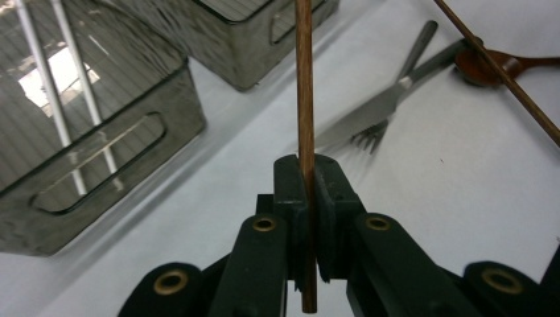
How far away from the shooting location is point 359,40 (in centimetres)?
28.4

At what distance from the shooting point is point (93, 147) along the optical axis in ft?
0.513

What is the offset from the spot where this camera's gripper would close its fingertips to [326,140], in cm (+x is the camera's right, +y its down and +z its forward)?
(2.6, -2.1, 10.4)

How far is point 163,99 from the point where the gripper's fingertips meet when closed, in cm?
11.1

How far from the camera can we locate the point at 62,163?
148 millimetres

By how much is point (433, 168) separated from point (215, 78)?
0.665ft

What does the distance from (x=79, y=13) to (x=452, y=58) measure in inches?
14.42

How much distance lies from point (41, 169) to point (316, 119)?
0.188 m

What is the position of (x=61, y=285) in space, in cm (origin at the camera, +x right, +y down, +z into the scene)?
(-14.6, 8.5, 19.0)

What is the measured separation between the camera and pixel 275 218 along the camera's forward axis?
73mm

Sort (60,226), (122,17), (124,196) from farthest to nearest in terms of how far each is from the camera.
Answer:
(122,17) → (124,196) → (60,226)

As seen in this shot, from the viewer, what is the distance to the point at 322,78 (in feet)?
0.869

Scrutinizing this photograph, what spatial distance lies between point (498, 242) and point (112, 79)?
0.341 meters

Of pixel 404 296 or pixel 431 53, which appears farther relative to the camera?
pixel 431 53

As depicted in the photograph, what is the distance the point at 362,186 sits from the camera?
225mm

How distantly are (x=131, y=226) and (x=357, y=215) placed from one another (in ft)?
0.614

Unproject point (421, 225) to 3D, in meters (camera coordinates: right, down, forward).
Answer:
(0.107, 0.050, 0.215)

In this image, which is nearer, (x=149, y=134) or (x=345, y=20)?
(x=149, y=134)

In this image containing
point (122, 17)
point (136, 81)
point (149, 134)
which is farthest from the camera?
point (122, 17)

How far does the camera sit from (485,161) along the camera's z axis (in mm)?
237

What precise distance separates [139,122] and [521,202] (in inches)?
11.24

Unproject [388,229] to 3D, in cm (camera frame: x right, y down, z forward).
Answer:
(2.6, 1.7, 6.8)

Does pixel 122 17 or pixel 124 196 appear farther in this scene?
pixel 122 17

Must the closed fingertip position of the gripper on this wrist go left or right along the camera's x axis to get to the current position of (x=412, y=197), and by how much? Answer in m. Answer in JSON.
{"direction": "right", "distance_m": 0.094}

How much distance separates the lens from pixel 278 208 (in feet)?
0.253

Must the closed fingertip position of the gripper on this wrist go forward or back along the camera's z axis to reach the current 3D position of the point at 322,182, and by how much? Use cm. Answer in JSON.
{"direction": "back", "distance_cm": 2.7}

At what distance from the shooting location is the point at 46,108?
24.0cm
